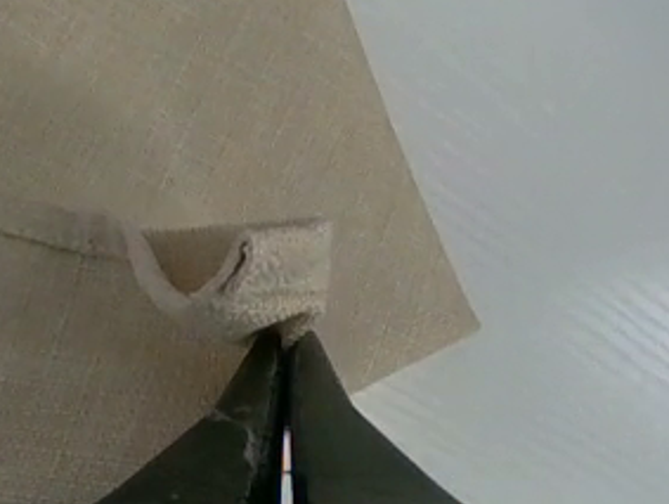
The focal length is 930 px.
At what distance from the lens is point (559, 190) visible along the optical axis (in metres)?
0.28

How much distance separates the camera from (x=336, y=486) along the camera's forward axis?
9.0 cm

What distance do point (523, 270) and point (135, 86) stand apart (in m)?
0.13

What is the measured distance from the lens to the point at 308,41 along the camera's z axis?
0.24 meters

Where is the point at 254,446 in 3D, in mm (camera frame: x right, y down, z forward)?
(-9, 21, 101)

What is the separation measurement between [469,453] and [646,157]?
0.384 feet

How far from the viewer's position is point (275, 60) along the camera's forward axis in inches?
9.31

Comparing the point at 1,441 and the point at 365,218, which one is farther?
the point at 365,218

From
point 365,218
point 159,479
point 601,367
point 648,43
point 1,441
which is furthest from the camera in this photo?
point 648,43

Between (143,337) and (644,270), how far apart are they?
173mm

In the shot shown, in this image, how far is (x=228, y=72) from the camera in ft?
0.75

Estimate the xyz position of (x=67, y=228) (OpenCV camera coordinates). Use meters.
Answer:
(-0.057, -0.005, 0.194)

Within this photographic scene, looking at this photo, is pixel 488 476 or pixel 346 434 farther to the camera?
pixel 488 476

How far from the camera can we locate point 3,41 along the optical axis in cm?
19.8

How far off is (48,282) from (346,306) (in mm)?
79

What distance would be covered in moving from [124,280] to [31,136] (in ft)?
0.12

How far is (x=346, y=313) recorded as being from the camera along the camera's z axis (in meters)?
0.24

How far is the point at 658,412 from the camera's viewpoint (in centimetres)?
29.7

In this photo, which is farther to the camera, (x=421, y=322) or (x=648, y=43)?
(x=648, y=43)

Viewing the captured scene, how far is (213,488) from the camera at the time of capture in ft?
0.29

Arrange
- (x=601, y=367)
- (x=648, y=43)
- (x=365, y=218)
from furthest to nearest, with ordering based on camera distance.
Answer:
(x=648, y=43) > (x=601, y=367) > (x=365, y=218)

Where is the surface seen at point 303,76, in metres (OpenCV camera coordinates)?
(-0.008, -0.046, 0.241)

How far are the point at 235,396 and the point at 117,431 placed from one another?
0.08 m
